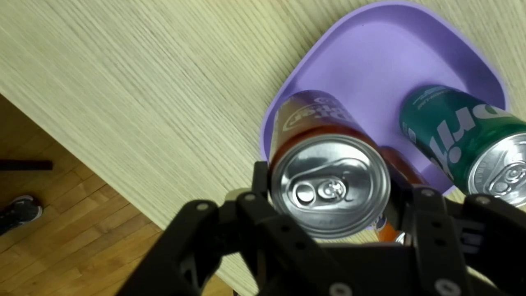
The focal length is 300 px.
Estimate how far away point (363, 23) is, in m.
0.240
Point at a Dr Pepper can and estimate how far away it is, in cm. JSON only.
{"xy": [328, 164], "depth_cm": 13.7}
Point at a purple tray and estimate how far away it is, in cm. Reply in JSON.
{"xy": [386, 58], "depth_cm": 25.2}
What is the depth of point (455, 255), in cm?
8.3
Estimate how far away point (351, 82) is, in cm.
26.3
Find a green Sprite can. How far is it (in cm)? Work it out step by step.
Position in the image: (460, 127)
Edge pixels: (450, 181), (486, 102)
Size in pixels = √((486 - 450)² + (181 - 102)²) = 87 px
Physical size ≈ 6.1 cm
Distance = focal length · physical size / size in pixels = 300 · 6.1 / 87 = 21.0 cm
